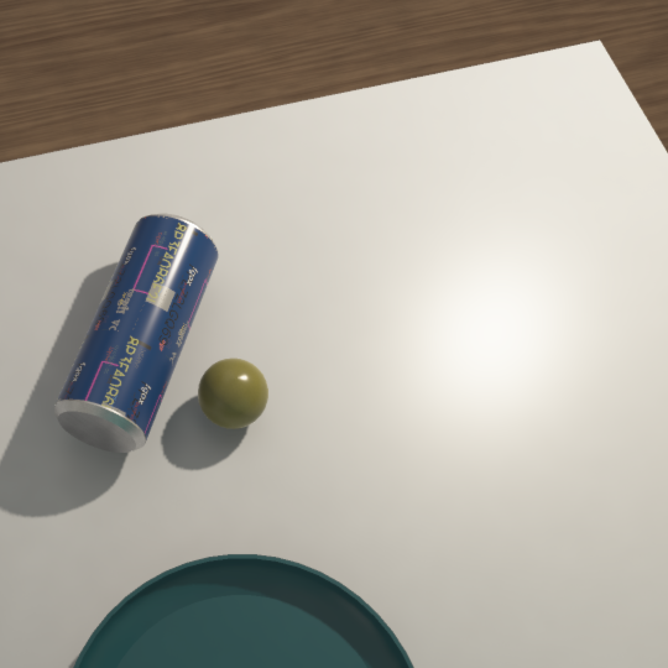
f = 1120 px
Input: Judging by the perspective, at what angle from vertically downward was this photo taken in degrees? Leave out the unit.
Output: 30
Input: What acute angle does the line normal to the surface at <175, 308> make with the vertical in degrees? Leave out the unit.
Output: 42
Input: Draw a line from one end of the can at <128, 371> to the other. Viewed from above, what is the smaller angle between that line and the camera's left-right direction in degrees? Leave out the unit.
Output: 75
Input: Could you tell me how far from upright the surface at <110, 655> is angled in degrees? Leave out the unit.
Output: 60
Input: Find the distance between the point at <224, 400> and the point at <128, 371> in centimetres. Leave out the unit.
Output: 5.6
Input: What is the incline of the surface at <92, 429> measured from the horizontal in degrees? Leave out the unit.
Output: 90
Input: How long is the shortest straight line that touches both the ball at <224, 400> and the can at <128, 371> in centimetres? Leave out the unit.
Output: 1.6
